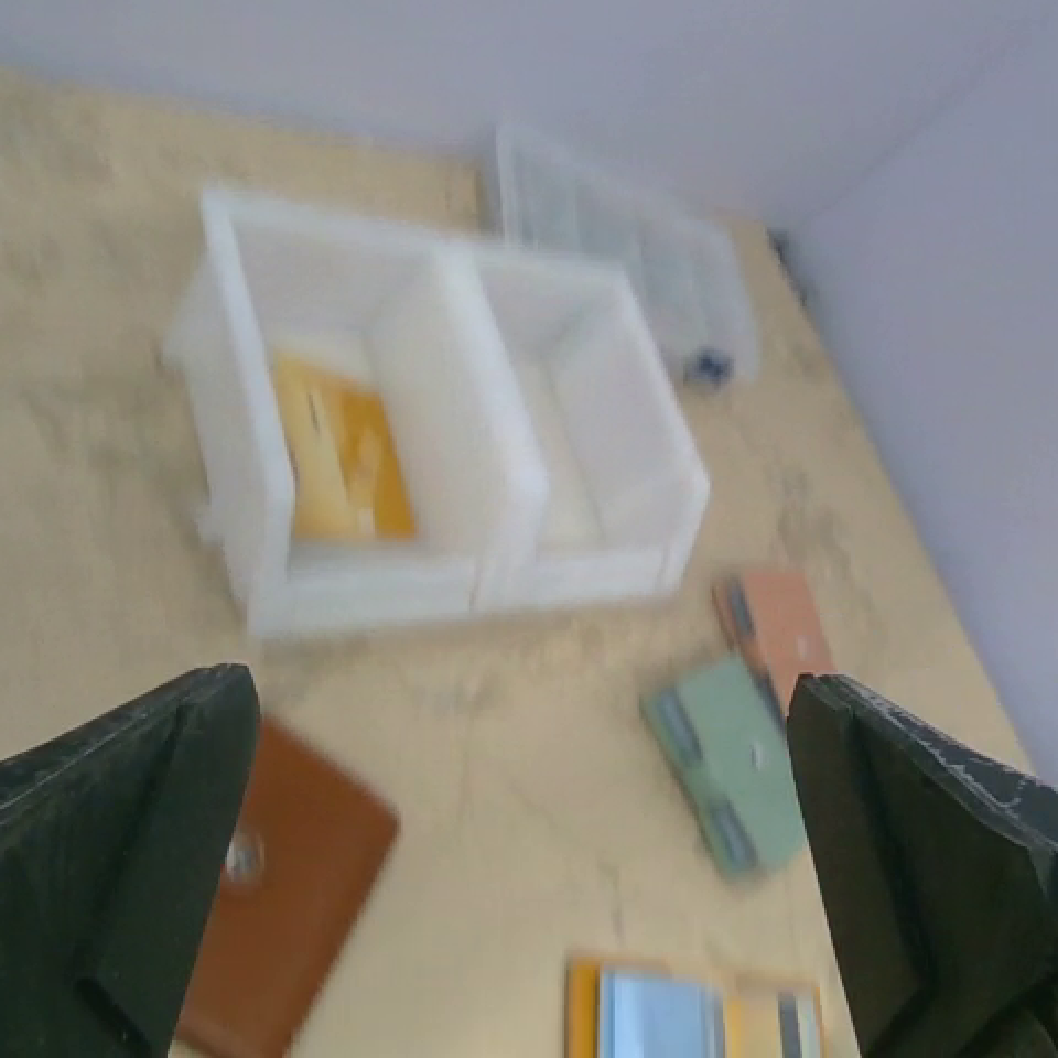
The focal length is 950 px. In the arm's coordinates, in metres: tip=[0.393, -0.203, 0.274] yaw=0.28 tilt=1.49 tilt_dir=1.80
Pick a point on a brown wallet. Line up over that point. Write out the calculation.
Brown wallet: pixel (318, 827)
Spot straight below the gripper: (121, 973)
Gap right in the image ~ 0.053 m
Gap up in the image ~ 0.054 m
Image right, in the arm's axes = (cos(yaw), sin(yaw)) = (cos(0.28), sin(0.28)) = (0.961, 0.276)
Image up, in the arm's axes = (-sin(yaw), cos(yaw)) = (-0.276, 0.961)
Move = gap right * image right + gap up * image up = 0.053 * (0.961, 0.276) + 0.054 * (-0.276, 0.961) = (0.036, 0.067) m
New position = tip + move = (0.393, -0.203) + (0.036, 0.067) = (0.429, -0.136) m
Length of the move = sqrt(0.036**2 + 0.067**2) = 0.076 m
Lined up already (within 0.02 m)? 0.076 >= 0.02, so no
